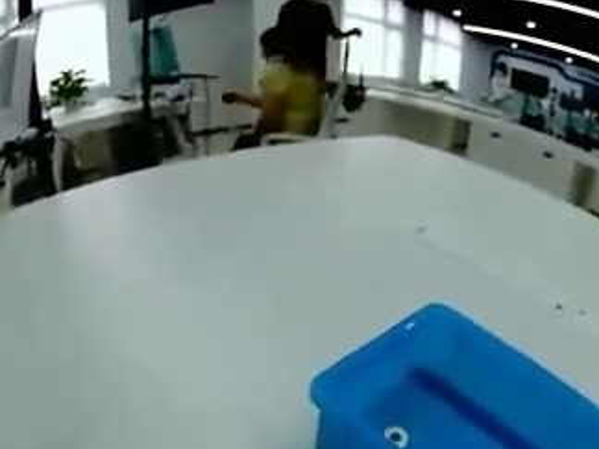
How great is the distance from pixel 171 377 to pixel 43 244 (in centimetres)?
30.9

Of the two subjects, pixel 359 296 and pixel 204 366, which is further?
pixel 359 296

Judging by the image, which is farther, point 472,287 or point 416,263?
point 416,263

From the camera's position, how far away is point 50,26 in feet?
10.654

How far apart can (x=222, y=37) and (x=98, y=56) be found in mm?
1456

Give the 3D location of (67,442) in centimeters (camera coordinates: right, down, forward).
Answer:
(-14.0, 12.4, 17.6)

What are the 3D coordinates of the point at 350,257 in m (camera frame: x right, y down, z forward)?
(0.053, 0.034, 0.408)

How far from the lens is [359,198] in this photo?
585mm

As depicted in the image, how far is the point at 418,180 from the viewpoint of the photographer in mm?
717

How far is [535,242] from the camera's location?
0.512 metres

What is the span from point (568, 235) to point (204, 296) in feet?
1.984

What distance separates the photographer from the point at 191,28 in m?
4.091

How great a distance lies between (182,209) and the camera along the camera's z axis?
0.516m

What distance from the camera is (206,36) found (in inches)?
166.24

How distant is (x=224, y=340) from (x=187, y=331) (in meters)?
0.032

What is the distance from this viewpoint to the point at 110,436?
18.6cm

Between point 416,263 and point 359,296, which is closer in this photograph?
point 359,296
